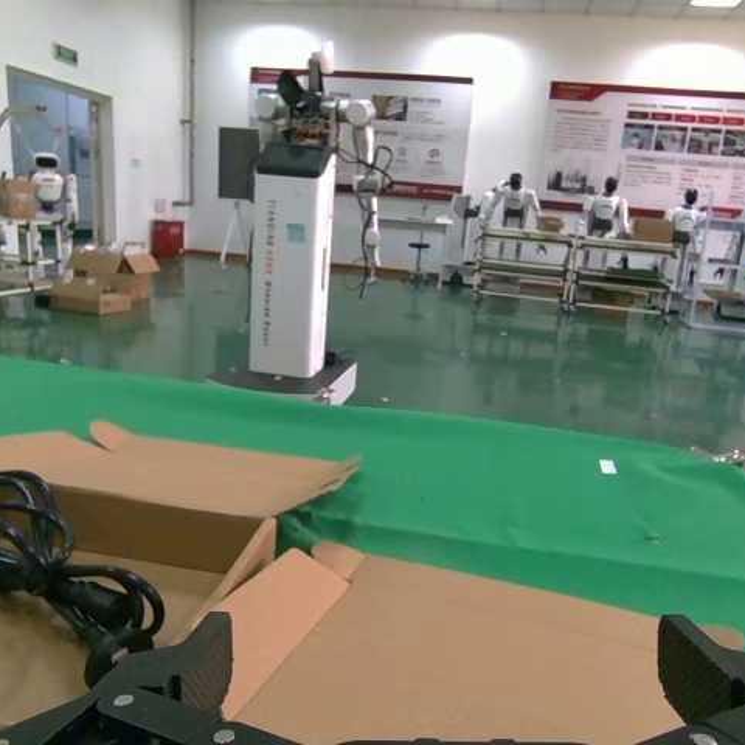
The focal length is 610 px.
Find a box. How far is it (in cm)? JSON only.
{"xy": [649, 228], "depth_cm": 623.0}
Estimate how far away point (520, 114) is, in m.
6.45
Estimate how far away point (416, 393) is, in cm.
346.3
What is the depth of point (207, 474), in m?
0.60
